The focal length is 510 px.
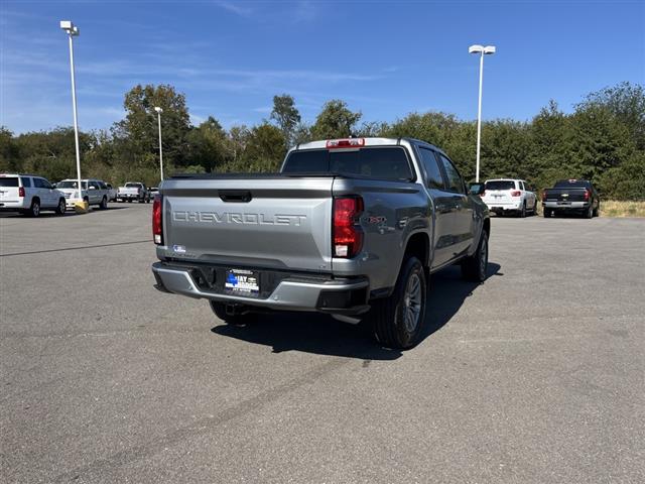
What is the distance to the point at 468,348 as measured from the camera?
493cm

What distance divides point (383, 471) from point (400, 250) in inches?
82.4

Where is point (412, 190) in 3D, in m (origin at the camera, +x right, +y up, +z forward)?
(0.89, 0.51, 4.97)

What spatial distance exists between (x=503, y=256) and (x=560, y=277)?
2641 millimetres

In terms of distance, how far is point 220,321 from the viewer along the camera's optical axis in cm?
583

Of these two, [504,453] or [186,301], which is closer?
[504,453]

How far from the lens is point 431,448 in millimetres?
3080

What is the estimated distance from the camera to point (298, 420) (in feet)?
11.2

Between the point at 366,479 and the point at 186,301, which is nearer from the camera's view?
the point at 366,479

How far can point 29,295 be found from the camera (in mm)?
6984

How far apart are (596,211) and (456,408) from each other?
26088 mm

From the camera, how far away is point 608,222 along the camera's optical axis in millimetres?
21672

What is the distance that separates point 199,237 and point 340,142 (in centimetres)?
234

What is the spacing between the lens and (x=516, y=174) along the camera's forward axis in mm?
38250

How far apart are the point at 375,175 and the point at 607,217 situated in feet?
77.7

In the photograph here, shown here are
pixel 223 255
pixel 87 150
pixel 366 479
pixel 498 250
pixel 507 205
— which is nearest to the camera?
pixel 366 479

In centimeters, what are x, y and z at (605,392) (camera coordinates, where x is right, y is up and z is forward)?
(218, -116, 390)

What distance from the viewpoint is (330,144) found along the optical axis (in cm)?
611

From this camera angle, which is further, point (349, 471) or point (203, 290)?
point (203, 290)

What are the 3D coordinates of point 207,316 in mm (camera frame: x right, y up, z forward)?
(-1381, -887, 6047)

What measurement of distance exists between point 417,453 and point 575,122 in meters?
40.0

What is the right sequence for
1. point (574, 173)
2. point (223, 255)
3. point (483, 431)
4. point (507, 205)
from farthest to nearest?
point (574, 173), point (507, 205), point (223, 255), point (483, 431)

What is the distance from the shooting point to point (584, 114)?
3697 cm
